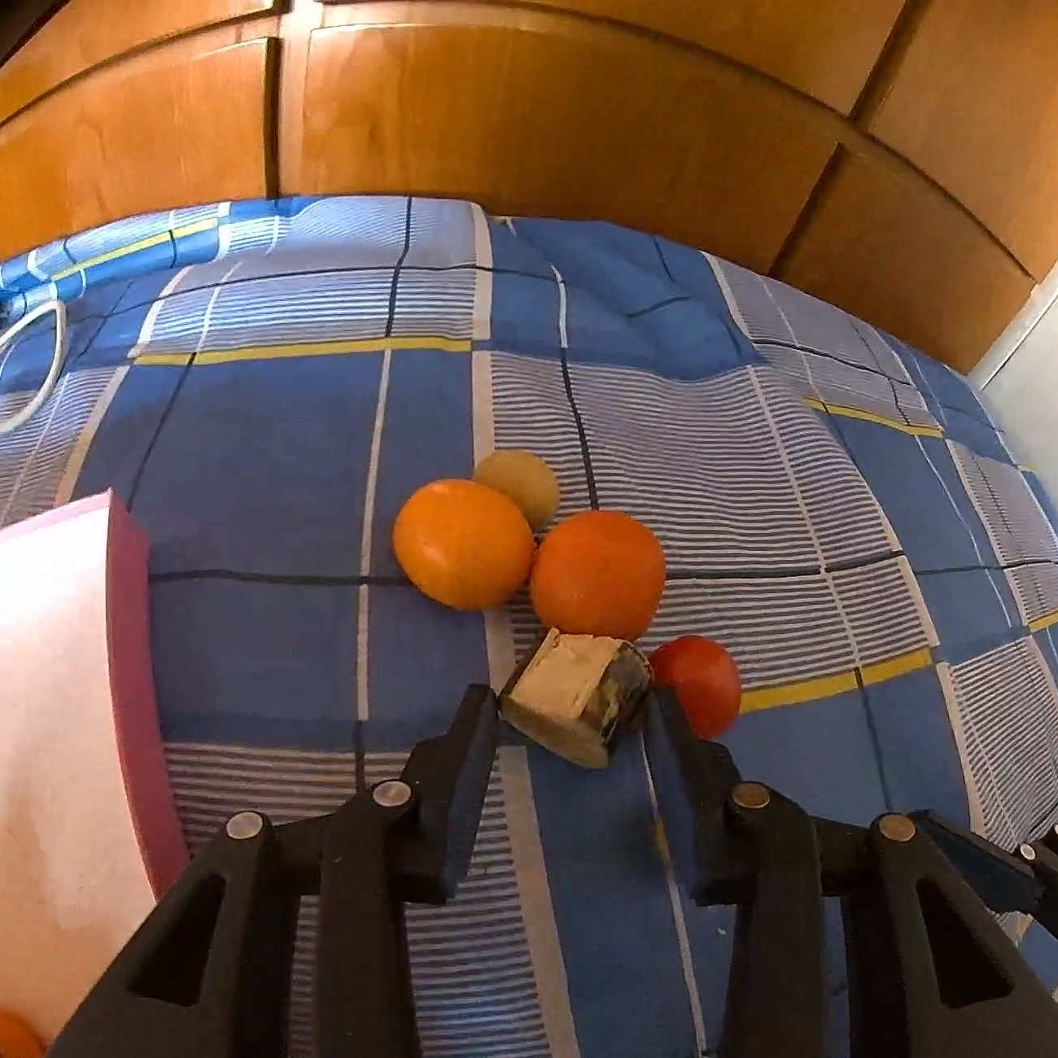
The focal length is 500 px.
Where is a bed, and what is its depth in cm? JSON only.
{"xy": [264, 456], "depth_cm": 15.1}
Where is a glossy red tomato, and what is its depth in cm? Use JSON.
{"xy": [699, 680], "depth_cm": 12.6}
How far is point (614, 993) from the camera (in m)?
0.096
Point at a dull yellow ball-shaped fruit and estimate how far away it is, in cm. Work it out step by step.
Location: (520, 485)
Endpoints: (489, 453), (557, 511)
Span in the image = sqrt((557 - 489)**2 + (511 - 453)**2) = 89 px
Physical span ~ 2.8 cm
Distance = focal length * physical span / span in the image = 500 * 2.8 / 89 = 15.7 cm
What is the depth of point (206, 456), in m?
0.144
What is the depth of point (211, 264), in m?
0.189
